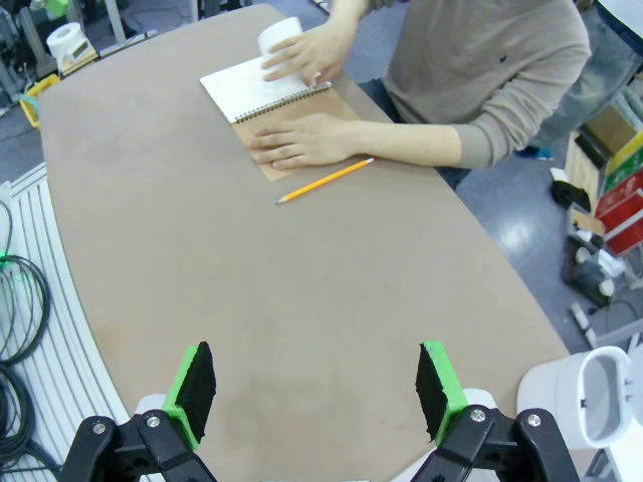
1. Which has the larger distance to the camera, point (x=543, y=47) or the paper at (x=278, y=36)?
That would be the paper at (x=278, y=36).
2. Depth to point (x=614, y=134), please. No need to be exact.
193 cm.
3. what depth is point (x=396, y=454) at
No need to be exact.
Close to 42 cm.
